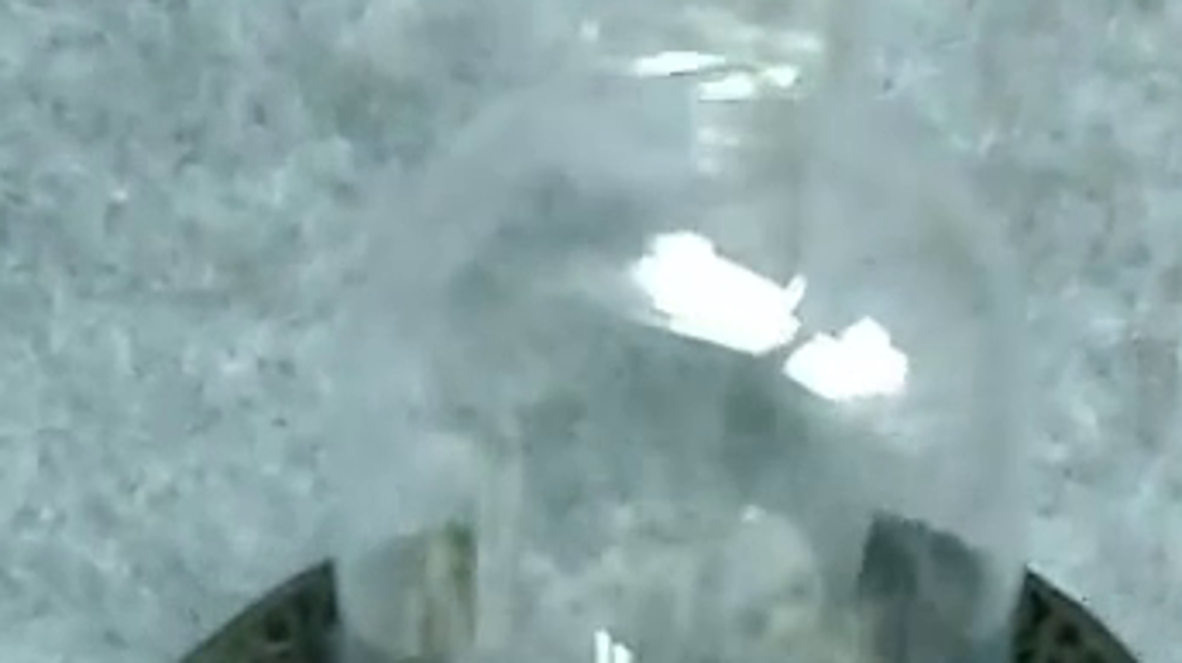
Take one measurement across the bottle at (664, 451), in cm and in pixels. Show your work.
Actual span ≈ 5.3 cm
Edge pixels: (341, 451), (1018, 451)
Span in pixels = 1018 - 341 = 677 px
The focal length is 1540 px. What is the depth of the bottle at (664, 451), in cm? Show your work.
Distance = focal length × actual span / span in pixels = 1540 × 5.3 / 677 = 12.1 cm
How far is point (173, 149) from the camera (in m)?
0.122
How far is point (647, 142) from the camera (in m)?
0.116
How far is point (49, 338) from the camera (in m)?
0.121
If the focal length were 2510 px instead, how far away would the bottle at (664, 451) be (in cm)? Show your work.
Distance = focal length × actual span / span in pixels = 2510 × 5.3 / 677 = 19.6 cm
